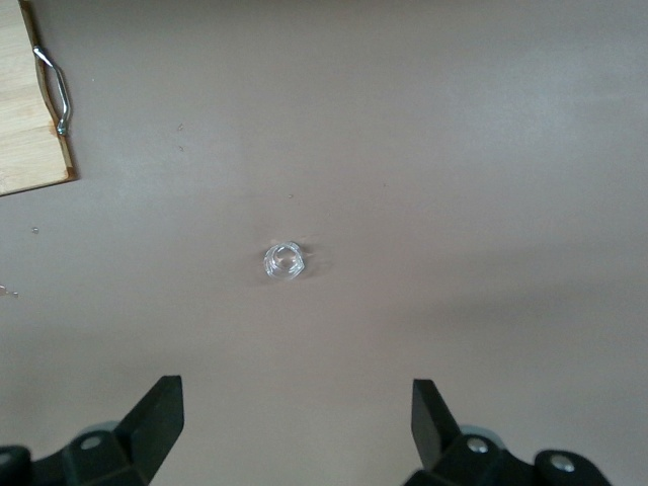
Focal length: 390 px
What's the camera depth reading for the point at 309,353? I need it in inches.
22.9 inches.
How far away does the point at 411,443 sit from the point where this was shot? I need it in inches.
23.6 inches.
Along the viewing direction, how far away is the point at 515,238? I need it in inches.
21.9 inches.
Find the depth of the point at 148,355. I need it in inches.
23.1 inches.
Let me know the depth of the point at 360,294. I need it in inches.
22.4 inches.
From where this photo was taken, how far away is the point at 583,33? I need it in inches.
20.5 inches.
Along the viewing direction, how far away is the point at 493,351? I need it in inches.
22.8 inches.
